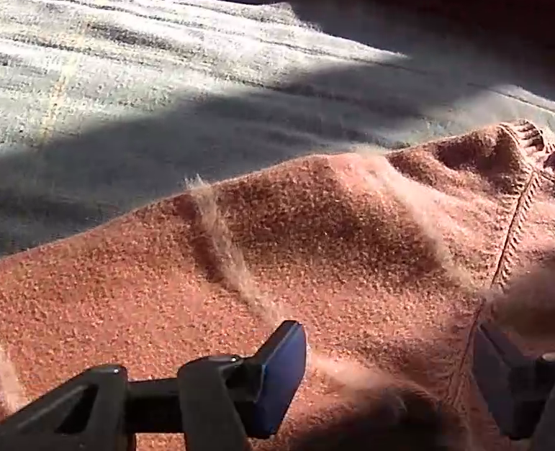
Measured from the camera, the spot at [251, 322] is 22.0 centimeters away.
Of the spot at [26, 227] and the spot at [328, 32], the one with the larger depth is the spot at [328, 32].
When the sleeve located at [179, 283] and the spot at [58, 158] are compared by distance to the camera, the closer is the sleeve located at [179, 283].
Out of the spot at [374, 366] and the spot at [160, 108], the one further from the camera is the spot at [160, 108].
The z-distance from the camera to the spot at [459, 392] is 20.7 centimeters.
